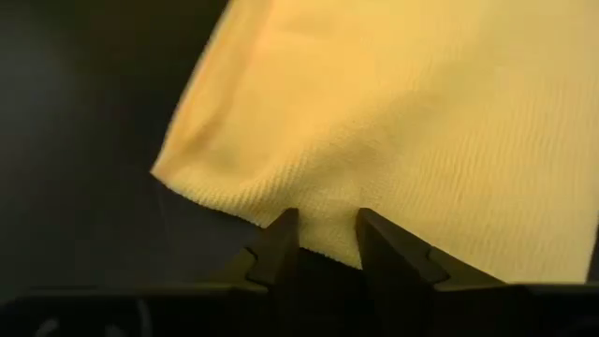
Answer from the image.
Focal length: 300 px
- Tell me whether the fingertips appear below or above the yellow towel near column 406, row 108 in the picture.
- In the picture, the fingertips are below the yellow towel near column 406, row 108.
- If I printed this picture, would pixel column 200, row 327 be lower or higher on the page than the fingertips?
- In the picture, pixel column 200, row 327 appears lower than the fingertips.
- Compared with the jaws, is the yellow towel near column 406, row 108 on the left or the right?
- That's right.
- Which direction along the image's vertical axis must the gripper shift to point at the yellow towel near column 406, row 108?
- Up, in the image.
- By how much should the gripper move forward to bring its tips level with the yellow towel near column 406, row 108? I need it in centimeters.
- 2.7 centimetres.
